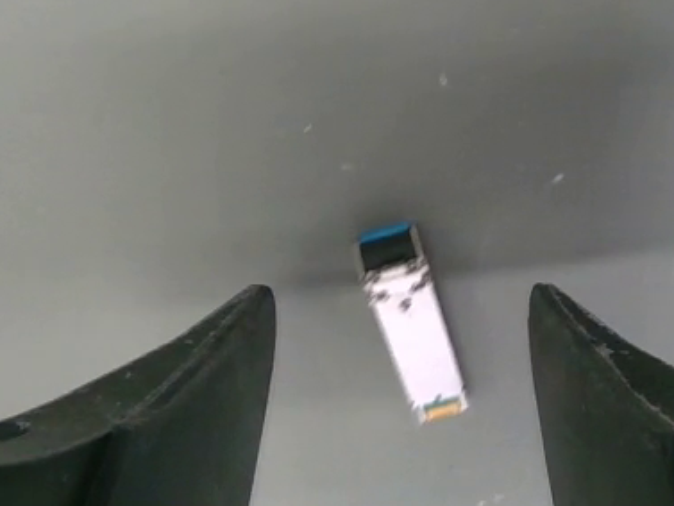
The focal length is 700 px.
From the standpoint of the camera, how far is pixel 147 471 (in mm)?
81

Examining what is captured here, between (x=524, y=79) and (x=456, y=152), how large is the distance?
20 millimetres

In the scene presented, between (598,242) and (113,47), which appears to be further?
(598,242)

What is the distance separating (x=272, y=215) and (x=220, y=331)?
3.8 cm

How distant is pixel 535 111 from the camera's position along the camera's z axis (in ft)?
0.448

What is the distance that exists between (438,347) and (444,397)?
0.017 m

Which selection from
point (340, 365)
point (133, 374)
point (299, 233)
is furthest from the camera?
point (340, 365)

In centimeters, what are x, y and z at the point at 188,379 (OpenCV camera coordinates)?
(-2.0, 1.7, 9.8)

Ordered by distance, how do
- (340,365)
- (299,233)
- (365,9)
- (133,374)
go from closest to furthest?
(133,374) < (365,9) < (299,233) < (340,365)

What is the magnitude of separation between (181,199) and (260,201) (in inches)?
0.62

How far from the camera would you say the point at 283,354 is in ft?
0.564

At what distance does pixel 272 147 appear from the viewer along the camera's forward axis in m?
0.140

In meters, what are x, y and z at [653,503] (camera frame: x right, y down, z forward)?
(0.032, 0.026, 0.070)

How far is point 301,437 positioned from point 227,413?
0.080m

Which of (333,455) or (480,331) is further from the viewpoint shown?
(333,455)

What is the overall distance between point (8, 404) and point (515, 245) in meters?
0.126

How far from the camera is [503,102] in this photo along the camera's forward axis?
0.135 metres

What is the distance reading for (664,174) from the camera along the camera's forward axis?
0.477ft

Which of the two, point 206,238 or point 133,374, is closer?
point 133,374

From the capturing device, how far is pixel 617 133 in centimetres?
13.9

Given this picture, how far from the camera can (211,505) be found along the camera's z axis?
0.107 metres

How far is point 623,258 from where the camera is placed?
159 mm

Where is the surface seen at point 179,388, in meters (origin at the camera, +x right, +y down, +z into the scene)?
(-0.020, 0.018, 0.095)
